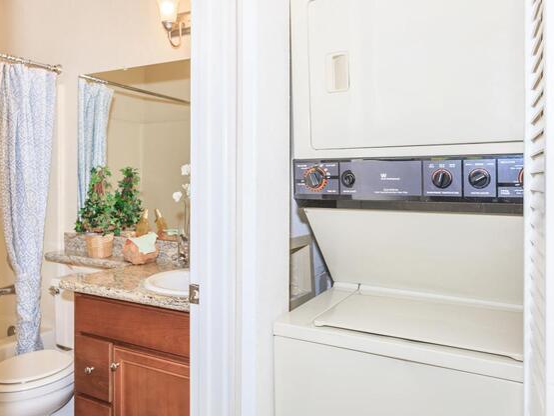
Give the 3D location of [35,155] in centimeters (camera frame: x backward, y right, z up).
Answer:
(-261, -138, 30)

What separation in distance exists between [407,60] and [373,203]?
405 mm

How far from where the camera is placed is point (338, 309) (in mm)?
1376

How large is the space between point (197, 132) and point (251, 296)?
45 centimetres

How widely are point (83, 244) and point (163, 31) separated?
1296mm

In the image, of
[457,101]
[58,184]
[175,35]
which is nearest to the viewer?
[457,101]

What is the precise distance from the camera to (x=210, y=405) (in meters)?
1.22

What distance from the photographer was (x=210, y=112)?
3.85 ft

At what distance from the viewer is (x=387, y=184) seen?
1274 mm

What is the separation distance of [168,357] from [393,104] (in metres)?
1.14

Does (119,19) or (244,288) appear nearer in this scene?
(244,288)

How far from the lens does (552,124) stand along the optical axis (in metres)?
0.77

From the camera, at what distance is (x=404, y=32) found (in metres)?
1.23

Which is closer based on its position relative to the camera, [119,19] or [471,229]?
[471,229]

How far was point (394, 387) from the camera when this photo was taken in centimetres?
114

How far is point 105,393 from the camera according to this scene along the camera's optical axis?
1764mm

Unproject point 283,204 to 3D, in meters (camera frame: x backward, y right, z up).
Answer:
(-1.37, 0.02, 0.01)

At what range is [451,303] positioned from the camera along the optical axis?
1.44 metres

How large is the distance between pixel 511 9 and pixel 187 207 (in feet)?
5.75

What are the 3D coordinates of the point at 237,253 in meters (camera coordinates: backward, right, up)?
(-1.20, -0.10, -0.12)

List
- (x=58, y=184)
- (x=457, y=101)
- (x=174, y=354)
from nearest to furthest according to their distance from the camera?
1. (x=457, y=101)
2. (x=174, y=354)
3. (x=58, y=184)

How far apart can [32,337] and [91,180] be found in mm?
956

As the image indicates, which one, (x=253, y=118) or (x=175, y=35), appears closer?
(x=253, y=118)
